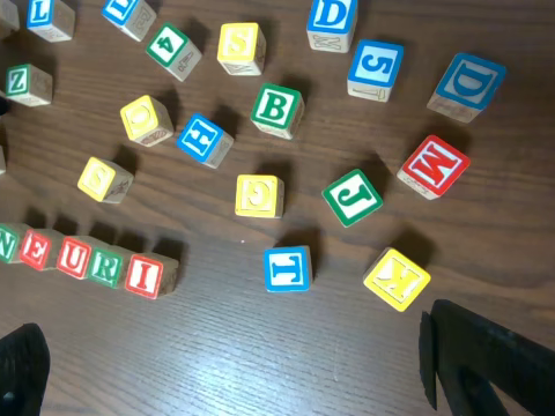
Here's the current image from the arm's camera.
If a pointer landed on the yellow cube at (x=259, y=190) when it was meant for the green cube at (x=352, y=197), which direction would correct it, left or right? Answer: right
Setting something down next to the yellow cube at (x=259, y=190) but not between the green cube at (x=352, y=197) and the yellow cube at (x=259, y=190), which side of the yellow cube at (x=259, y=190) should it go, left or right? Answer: left
